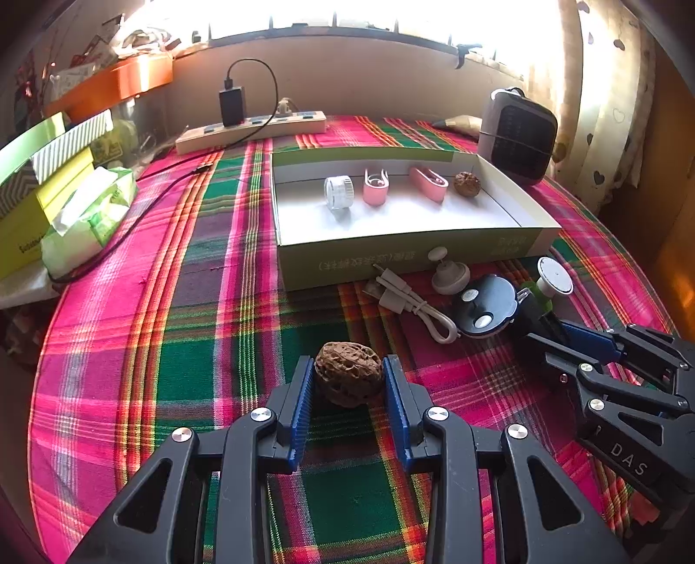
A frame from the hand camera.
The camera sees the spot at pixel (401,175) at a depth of 0.267 meters.
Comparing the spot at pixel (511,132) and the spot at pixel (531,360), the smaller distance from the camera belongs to the spot at pixel (531,360).
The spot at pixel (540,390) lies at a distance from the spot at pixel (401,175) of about 0.243 meters.
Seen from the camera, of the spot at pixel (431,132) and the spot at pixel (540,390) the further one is the spot at pixel (431,132).
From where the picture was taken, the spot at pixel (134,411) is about 0.102 meters away.
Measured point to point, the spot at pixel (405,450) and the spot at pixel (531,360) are 0.102 meters apart.
